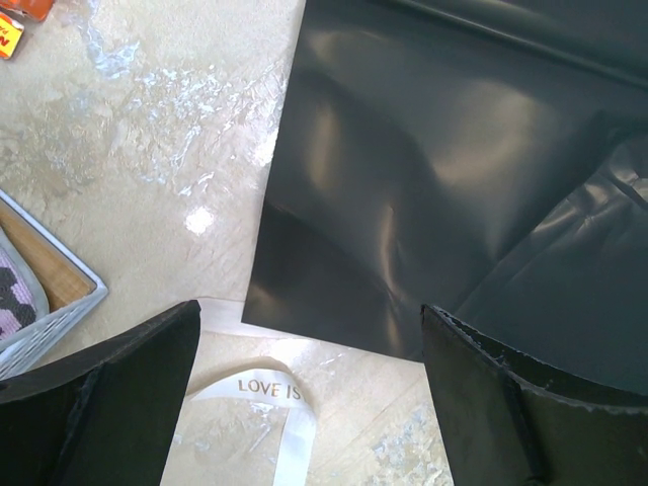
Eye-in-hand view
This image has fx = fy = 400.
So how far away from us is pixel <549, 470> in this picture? Around 2.5 in
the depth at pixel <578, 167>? Around 12.4 in
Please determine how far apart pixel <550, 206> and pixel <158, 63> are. Around 12.3 in
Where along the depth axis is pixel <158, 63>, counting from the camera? Around 10.4 in
